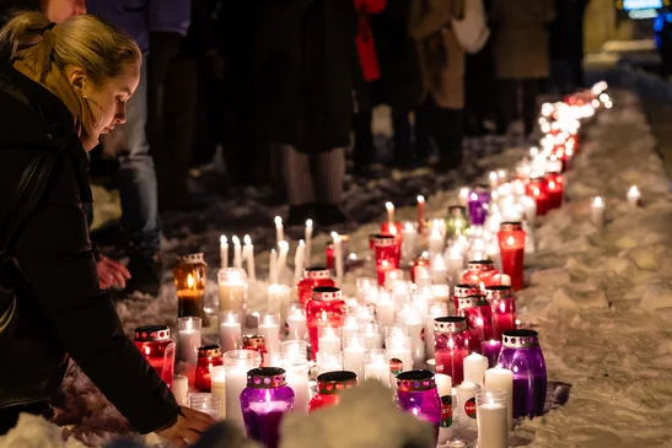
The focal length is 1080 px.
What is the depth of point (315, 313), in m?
4.316
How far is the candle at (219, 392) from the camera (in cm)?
360.0
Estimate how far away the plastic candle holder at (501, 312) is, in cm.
425.8
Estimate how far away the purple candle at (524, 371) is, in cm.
348.4
